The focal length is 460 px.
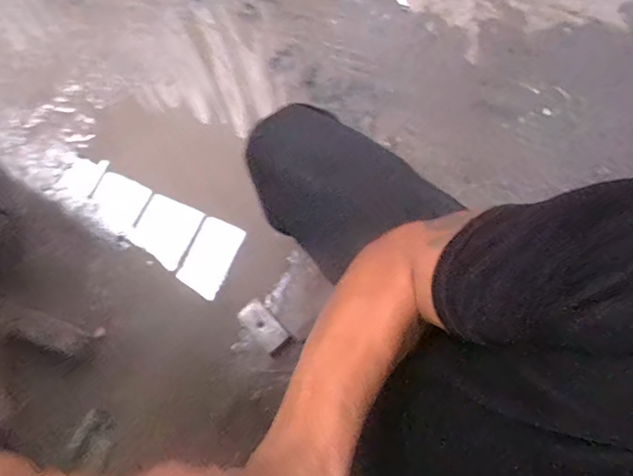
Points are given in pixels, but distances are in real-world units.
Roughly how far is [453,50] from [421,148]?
24.8cm

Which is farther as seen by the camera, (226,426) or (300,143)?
(226,426)

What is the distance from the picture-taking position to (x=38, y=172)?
2.954 ft

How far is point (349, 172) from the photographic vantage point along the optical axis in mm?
622

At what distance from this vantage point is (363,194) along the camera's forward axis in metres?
0.623

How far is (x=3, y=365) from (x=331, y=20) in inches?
34.86

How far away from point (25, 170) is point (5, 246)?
20.7cm

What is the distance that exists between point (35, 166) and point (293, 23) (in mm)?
606

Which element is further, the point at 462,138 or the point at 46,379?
the point at 462,138

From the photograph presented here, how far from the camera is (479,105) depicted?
0.961 meters

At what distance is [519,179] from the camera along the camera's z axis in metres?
0.932

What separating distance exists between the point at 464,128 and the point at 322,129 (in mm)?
437

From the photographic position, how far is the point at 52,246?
0.791 m

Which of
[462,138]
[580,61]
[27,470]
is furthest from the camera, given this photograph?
[580,61]

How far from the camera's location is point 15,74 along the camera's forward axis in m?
0.960

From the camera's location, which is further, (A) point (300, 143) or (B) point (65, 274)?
(B) point (65, 274)

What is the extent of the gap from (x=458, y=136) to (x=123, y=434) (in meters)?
0.828

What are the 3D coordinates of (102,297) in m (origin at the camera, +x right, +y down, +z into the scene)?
(-0.385, 0.107, 0.825)

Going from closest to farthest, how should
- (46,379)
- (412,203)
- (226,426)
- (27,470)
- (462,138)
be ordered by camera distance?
1. (27,470)
2. (412,203)
3. (46,379)
4. (226,426)
5. (462,138)

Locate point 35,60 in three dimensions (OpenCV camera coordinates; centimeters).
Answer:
(-59.4, -37.6, 97.1)

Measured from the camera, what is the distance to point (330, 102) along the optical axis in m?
0.951

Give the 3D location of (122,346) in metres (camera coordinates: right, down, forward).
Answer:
(-0.349, 0.194, 0.824)

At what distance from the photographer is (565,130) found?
95.0cm
